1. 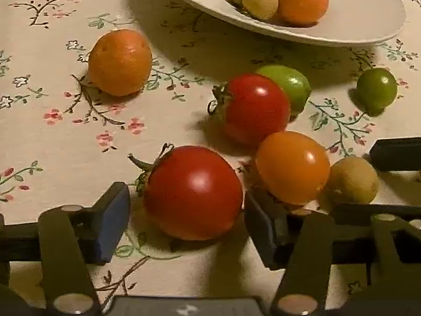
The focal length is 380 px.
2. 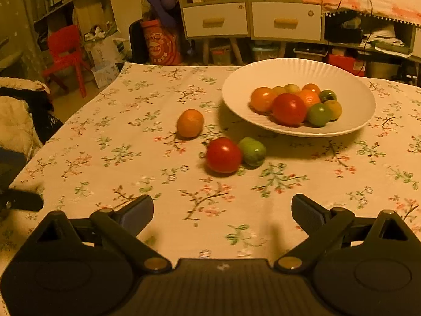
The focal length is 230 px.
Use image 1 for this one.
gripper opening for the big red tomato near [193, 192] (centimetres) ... 4.0
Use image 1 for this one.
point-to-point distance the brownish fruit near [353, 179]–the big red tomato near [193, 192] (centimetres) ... 7.8
